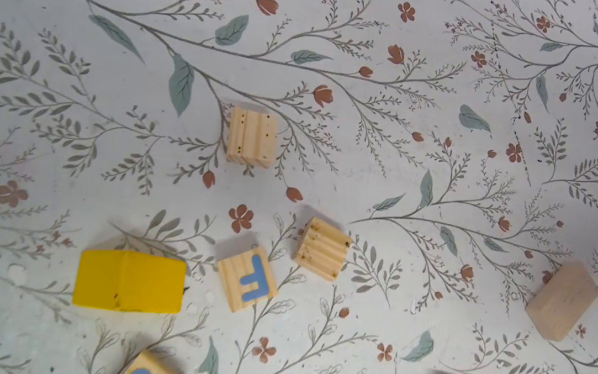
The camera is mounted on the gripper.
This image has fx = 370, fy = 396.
Prompt: depth of the plain tan brick at (561, 300)
Use cm. Write numbers in words.
Response: Twenty-seven centimetres

Prompt: distance from camera to the point at (100, 265), in cm? Write numbers in words.
Response: Twenty centimetres

Prompt: How far from the camera would you say the point at (393, 304) is, in cm? Write numbers in words.
Response: Twenty-six centimetres

Prompt: From the viewpoint of this shot, is the point at (32, 149) under 10 centimetres away? True or false?
Response: False

Prompt: Give me the depth of the point at (38, 282). Use cm. Write numbers in words.
Response: Twenty-one centimetres

Prompt: Give me the range from the camera to the point at (356, 63). Use cm. Write numbers in words.
Response: Thirty centimetres

Prompt: i need the depth for the point at (539, 93)
Use cm. Write numbers in words.
Response: Thirty-four centimetres

Prompt: Camera-to-point at (248, 160) range, in cm? Write numbers in words.
Response: Twenty-five centimetres

